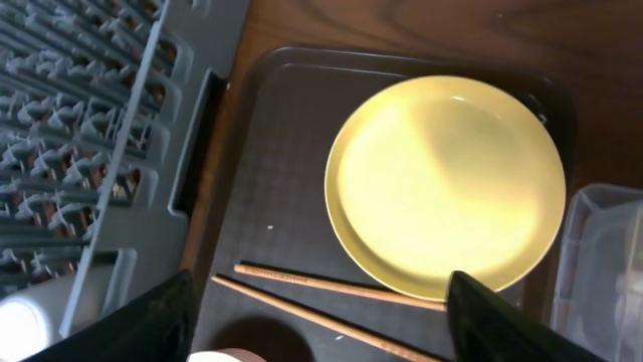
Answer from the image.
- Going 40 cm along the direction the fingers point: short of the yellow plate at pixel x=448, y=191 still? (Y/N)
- N.
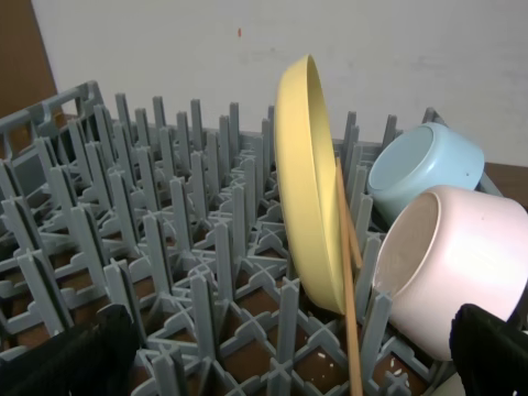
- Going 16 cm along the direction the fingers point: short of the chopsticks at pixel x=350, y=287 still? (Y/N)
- N.
